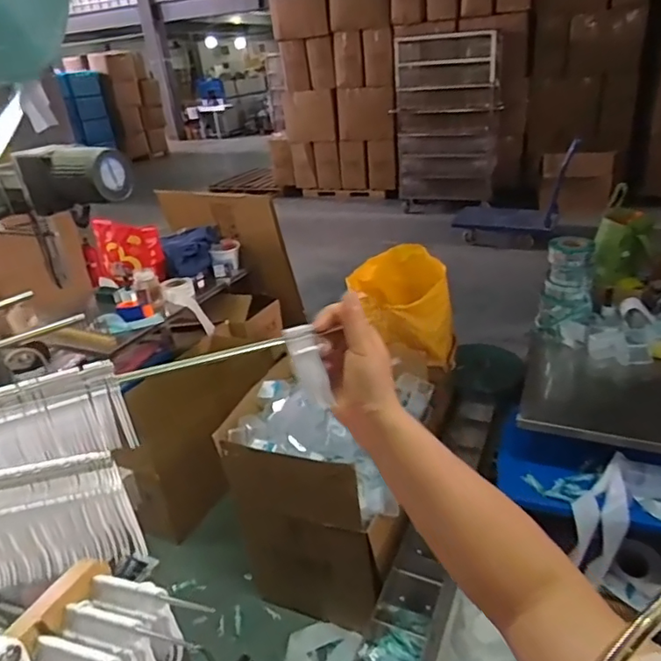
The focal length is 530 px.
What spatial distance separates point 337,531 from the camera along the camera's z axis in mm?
1449

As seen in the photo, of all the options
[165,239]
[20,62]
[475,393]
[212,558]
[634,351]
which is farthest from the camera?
[165,239]

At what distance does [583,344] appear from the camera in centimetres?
169.5

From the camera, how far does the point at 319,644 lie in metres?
1.552

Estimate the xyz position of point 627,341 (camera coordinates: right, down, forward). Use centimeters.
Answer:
(96.3, 3.4, 167.2)

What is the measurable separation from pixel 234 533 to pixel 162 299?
1.020 m

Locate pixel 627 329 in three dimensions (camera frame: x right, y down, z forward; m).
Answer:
(0.982, -0.006, 1.705)

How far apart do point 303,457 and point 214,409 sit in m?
0.681

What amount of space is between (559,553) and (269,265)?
2.299 metres

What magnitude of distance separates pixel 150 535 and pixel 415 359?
41.12 inches

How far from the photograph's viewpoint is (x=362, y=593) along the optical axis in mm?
1481

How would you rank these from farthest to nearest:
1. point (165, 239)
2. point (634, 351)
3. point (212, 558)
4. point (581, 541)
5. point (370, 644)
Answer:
1. point (165, 239)
2. point (212, 558)
3. point (634, 351)
4. point (581, 541)
5. point (370, 644)

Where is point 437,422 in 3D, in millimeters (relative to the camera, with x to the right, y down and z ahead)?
(377, 323, 1859)

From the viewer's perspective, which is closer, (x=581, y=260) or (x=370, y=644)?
(x=370, y=644)

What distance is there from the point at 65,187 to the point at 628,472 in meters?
1.510

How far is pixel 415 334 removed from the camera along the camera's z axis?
170.6 centimetres

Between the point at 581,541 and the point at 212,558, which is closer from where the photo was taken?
the point at 581,541

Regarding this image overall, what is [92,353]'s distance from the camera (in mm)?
2029

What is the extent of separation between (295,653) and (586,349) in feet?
4.171

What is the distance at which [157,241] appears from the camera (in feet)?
7.636

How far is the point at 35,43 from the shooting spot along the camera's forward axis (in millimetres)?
854

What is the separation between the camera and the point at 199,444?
1920mm
